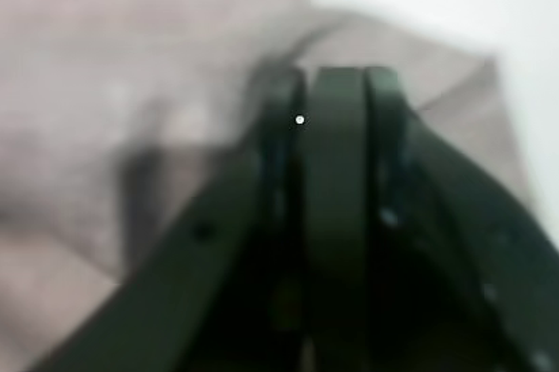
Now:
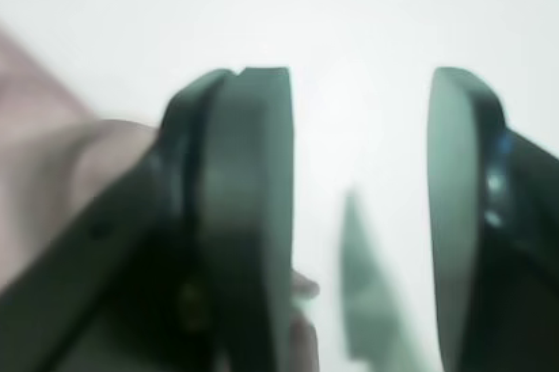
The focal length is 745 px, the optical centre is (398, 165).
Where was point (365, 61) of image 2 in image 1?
out of view
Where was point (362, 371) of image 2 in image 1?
out of view
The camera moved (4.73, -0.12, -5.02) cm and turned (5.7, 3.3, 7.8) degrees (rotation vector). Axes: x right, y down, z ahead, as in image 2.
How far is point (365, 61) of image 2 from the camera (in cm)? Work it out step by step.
Match in image 1: out of view, so can't triangulate
Depth ≈ 20.5 cm
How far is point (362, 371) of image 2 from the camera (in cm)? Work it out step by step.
Match in image 1: out of view, so can't triangulate
Depth ≈ 20.1 cm
